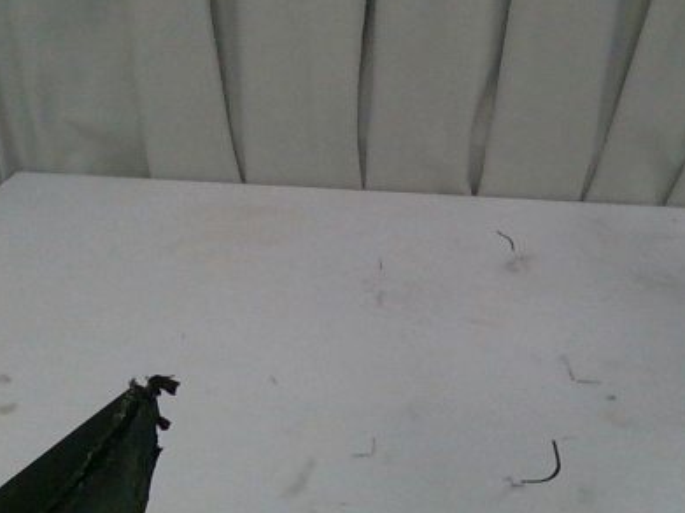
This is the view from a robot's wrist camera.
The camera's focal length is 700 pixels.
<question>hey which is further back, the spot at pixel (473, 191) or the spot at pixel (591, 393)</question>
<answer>the spot at pixel (473, 191)</answer>
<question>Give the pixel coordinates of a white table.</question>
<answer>(338, 305)</answer>
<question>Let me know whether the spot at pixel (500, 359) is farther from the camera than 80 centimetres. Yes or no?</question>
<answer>no</answer>
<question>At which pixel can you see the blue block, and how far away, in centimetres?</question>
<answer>not in frame</answer>
